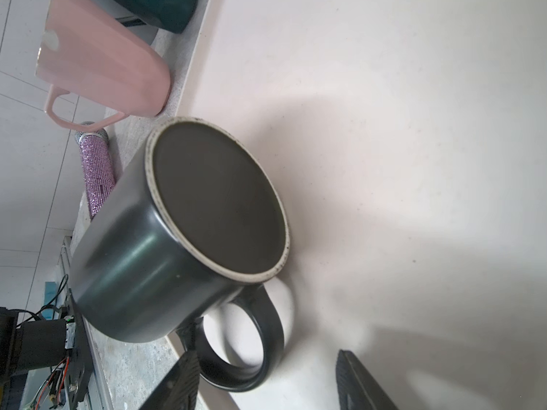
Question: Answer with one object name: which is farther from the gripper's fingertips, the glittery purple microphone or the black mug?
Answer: glittery purple microphone

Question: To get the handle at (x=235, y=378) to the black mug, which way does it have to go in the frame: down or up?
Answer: up

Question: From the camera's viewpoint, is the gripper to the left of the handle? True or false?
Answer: False

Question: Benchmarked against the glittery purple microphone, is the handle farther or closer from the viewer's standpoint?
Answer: closer

